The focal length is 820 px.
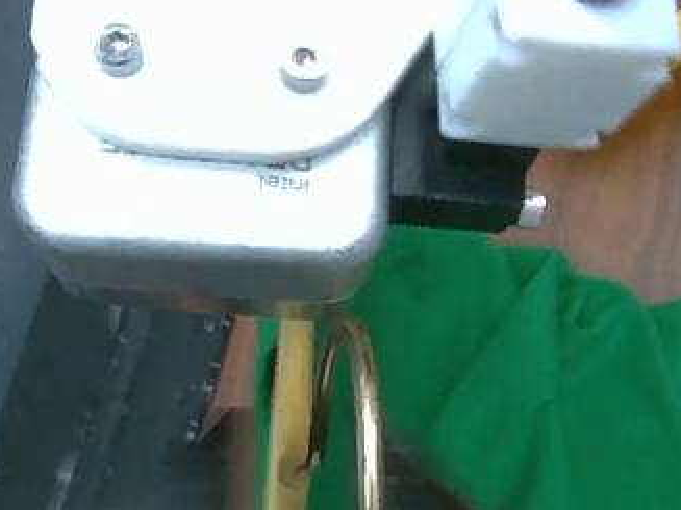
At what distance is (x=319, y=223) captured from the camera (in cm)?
8.8

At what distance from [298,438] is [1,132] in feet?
1.284

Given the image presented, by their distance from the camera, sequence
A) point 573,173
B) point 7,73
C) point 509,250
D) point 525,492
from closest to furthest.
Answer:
point 525,492, point 509,250, point 573,173, point 7,73

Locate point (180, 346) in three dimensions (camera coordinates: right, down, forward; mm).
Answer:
(-83, 48, 420)

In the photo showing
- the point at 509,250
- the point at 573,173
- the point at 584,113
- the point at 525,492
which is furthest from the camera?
the point at 573,173

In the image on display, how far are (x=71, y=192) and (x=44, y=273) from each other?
387 millimetres

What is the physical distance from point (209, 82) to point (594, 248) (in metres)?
0.339

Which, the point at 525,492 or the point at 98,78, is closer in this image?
the point at 98,78

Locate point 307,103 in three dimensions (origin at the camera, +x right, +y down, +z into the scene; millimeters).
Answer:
(-4, -16, 89)

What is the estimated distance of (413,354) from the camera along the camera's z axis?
1.193 ft

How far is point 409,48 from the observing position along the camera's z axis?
0.304 ft

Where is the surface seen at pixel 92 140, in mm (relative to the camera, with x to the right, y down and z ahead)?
(-27, -12, 89)

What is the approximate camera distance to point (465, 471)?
340 millimetres

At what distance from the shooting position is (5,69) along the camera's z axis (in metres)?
0.507

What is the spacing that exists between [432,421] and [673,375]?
101 mm

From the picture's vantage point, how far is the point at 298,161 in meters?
0.089

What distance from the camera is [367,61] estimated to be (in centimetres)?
9.2

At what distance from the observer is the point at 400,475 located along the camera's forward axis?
0.350 feet

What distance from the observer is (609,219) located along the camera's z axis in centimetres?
40.4

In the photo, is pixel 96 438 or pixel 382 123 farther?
pixel 96 438

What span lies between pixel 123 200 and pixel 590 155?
0.365 meters

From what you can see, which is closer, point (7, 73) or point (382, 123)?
point (382, 123)

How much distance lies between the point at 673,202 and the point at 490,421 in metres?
0.146
